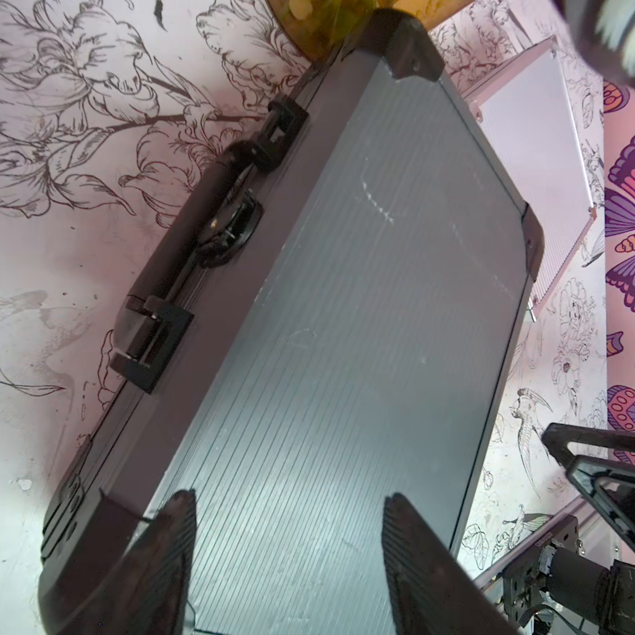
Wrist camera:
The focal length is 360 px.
side shift to align with the large grey case near (321, 402) (cm; use signs: + is right) = 1.3
the large grey case near (321, 402) camera depth (cm) = 16.2
